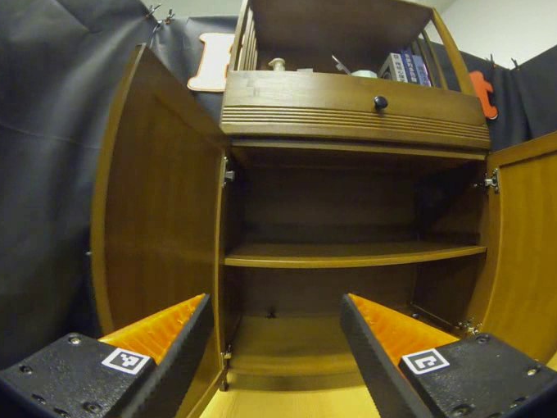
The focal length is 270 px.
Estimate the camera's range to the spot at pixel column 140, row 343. 8.6 cm.
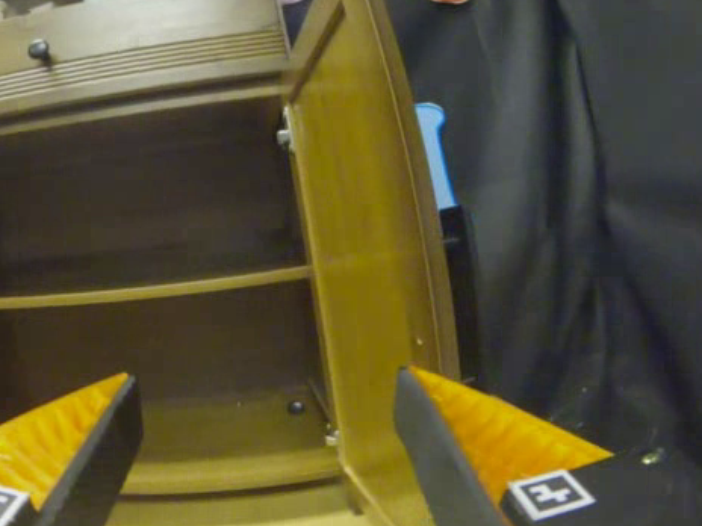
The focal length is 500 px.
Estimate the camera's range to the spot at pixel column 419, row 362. 26.6 cm.
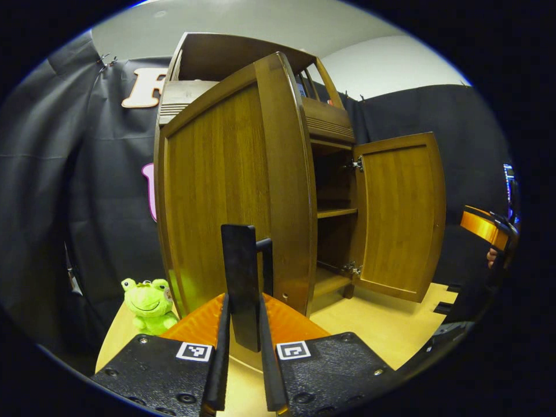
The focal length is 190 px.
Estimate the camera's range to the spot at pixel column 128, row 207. 53.2 cm.
